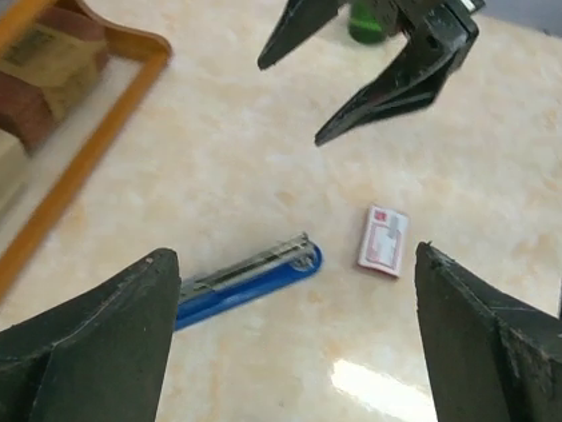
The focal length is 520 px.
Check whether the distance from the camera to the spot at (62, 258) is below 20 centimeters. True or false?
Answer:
False.
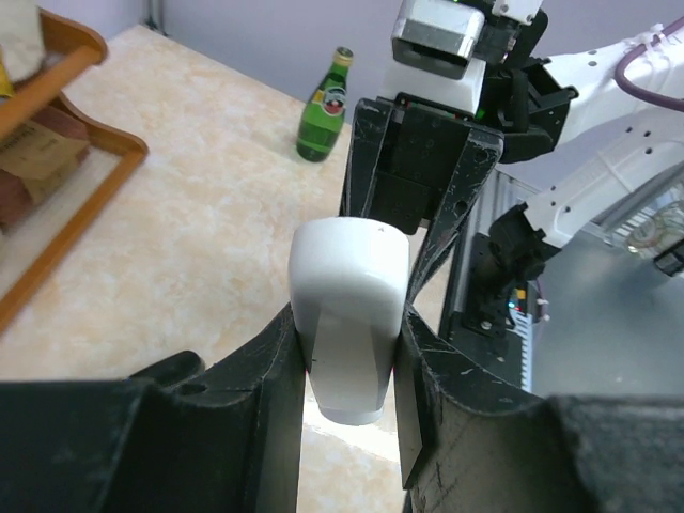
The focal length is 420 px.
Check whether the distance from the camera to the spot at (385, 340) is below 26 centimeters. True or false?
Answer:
True.
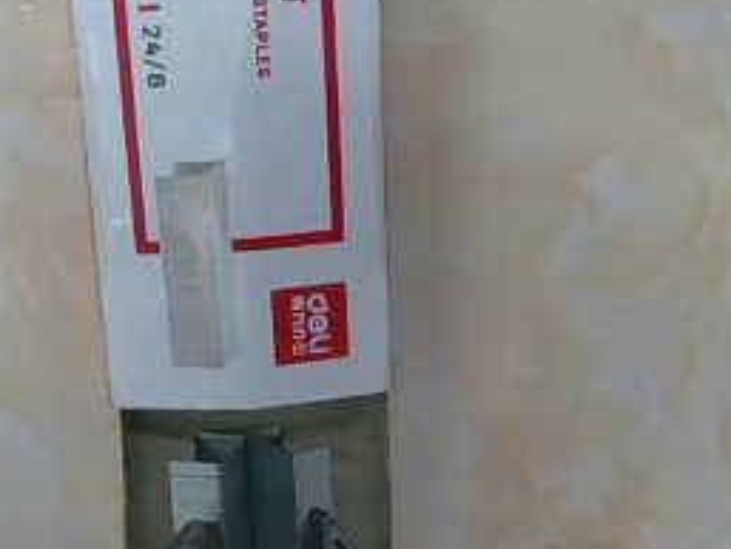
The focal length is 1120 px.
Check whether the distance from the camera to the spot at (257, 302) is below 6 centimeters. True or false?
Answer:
False.
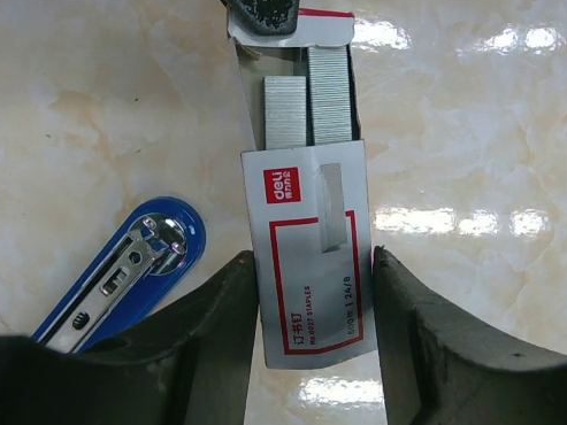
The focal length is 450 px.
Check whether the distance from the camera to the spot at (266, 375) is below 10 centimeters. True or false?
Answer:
False.
